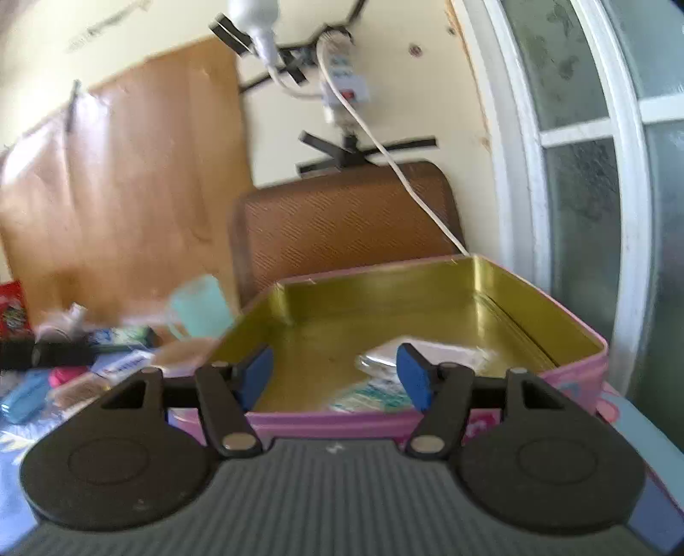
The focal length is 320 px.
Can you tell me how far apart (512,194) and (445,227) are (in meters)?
0.142

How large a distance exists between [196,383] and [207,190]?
1.641 feet

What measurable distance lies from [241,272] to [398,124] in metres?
0.363

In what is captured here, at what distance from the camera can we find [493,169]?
49.6 cm

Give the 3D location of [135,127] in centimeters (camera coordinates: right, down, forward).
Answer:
(-38.2, -28.7, 47.7)

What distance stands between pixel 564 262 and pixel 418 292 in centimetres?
24.9

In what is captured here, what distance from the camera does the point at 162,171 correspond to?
1.640 ft

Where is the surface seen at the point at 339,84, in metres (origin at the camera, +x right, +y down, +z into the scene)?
(0.007, -0.284, 0.412)

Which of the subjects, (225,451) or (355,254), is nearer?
(225,451)

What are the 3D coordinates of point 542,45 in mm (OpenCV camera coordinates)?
(304, -338, 297)

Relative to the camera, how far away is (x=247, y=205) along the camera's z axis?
502 millimetres

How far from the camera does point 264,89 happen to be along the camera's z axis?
473 mm

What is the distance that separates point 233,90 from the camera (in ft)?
1.528

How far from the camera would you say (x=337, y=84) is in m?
0.411

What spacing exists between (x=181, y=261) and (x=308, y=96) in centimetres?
36.2

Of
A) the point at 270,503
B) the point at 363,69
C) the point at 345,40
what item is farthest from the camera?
the point at 363,69

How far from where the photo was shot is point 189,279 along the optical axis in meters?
0.549

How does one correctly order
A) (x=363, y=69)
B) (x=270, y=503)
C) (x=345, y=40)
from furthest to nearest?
1. (x=363, y=69)
2. (x=345, y=40)
3. (x=270, y=503)

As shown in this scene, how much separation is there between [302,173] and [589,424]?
20.13 inches

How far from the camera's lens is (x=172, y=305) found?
461mm

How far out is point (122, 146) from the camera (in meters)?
0.486

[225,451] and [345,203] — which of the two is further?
[345,203]

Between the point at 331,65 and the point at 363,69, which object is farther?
the point at 363,69
